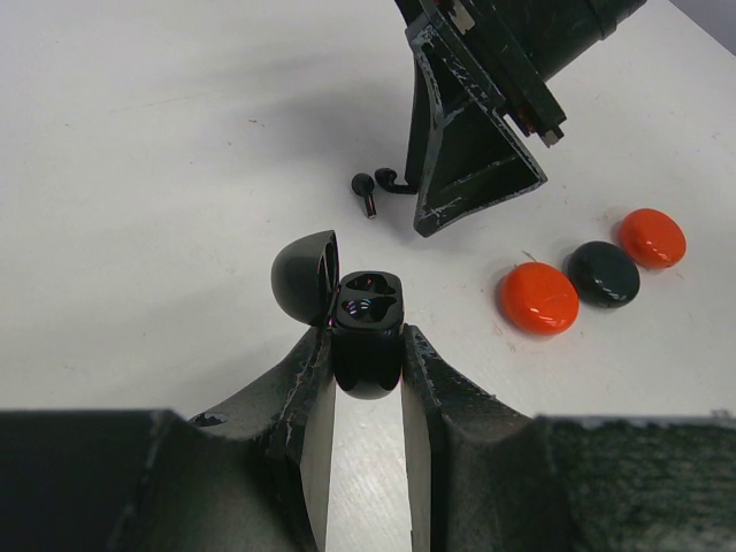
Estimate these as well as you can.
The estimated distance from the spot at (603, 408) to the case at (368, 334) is nine inches.
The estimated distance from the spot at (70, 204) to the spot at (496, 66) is nine inches.
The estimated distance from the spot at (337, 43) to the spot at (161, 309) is eleven inches.
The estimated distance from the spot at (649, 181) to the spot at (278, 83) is thirteen inches.
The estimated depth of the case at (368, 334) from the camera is five inches.
